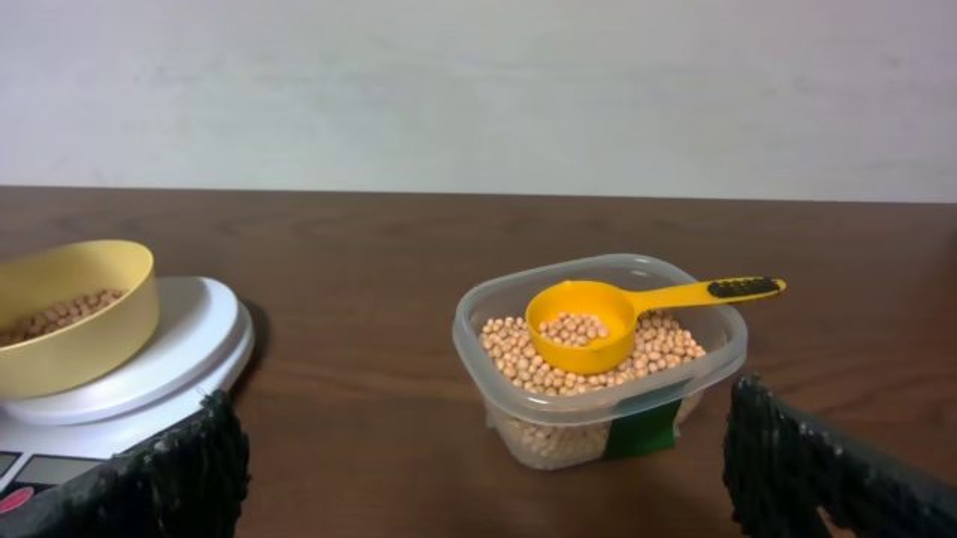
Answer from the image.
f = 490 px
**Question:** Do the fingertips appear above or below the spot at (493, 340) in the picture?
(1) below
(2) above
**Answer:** (1) below

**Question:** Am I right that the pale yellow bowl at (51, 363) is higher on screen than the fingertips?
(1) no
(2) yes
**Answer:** (2) yes

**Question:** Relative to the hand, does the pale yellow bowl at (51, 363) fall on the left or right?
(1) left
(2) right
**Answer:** (1) left

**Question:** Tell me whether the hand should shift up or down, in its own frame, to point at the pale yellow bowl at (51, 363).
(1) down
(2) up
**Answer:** (1) down

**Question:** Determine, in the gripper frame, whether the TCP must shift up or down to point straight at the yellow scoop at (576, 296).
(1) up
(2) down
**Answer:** (2) down

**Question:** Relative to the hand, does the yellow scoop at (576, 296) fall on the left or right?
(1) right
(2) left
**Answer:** (1) right

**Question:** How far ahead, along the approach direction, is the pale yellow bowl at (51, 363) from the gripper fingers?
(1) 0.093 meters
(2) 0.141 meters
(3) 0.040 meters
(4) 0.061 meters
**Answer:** (2) 0.141 meters

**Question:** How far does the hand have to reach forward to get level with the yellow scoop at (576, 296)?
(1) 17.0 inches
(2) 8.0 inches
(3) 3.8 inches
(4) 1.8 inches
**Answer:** (2) 8.0 inches

